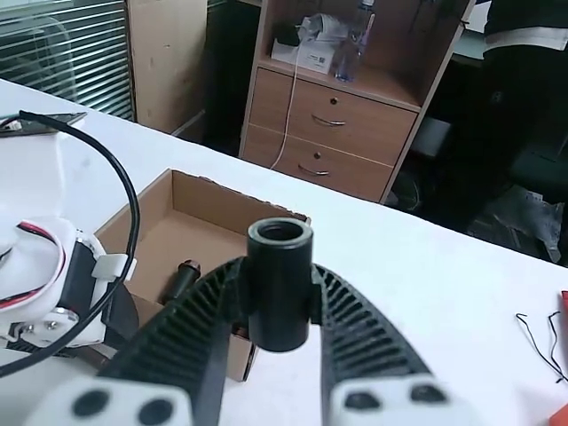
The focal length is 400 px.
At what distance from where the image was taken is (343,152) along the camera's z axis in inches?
65.14

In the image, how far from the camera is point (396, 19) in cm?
162.3

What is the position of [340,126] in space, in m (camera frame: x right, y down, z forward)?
(0.194, -0.346, 1.592)

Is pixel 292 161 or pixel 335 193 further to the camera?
pixel 292 161

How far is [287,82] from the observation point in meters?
1.539

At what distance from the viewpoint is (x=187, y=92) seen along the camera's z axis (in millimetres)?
2008

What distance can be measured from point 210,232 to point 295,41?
4.235 feet

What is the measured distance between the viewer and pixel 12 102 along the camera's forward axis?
560 millimetres

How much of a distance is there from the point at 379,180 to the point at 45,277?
5.303 feet

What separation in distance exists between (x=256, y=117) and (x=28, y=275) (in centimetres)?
154.8

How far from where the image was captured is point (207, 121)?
2351 millimetres

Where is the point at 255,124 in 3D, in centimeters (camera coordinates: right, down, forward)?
(-15.3, -37.0, 166.9)

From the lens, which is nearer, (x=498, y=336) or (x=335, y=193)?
(x=498, y=336)

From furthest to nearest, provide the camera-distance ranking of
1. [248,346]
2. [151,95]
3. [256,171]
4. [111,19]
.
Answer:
[151,95]
[111,19]
[256,171]
[248,346]

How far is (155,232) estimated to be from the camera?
42.5 centimetres

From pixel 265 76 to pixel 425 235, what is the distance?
3.867ft

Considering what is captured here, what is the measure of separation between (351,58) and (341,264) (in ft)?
4.247

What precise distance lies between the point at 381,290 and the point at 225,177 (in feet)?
0.835

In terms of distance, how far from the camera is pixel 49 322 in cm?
16.5

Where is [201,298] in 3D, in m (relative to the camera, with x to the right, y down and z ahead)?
(-0.025, 0.024, 0.111)

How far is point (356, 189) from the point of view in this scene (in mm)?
1742

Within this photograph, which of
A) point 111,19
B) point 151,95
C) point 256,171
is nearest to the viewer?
point 256,171

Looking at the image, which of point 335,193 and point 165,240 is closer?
point 165,240
